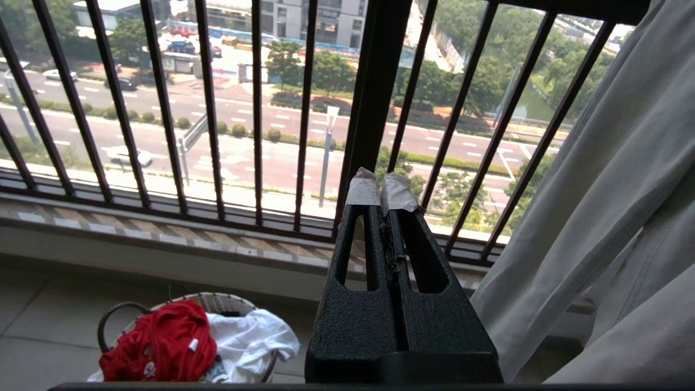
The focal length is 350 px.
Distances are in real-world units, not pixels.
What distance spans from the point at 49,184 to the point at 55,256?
0.306 m

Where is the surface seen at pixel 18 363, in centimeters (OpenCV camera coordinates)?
(-104.8, 53.0, 110.1)

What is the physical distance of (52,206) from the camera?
127.7 cm

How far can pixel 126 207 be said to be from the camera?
1268 mm

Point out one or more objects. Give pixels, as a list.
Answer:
- garment (157, 342)
- laundry basket (111, 315)
- white cloth (250, 339)
- pale grey cloth (608, 190)

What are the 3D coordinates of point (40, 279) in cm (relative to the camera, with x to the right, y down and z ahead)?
(-117.8, 31.8, 132.2)

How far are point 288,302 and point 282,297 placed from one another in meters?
0.030

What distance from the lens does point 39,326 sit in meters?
1.190

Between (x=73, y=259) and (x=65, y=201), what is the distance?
0.874 ft

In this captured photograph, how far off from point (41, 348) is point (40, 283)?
0.288 metres

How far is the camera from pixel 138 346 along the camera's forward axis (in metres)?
0.715

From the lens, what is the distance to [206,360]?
2.312 feet

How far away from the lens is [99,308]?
1.251 meters

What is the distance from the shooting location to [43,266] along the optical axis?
1.366m

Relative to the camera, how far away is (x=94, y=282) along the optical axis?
1.329 m
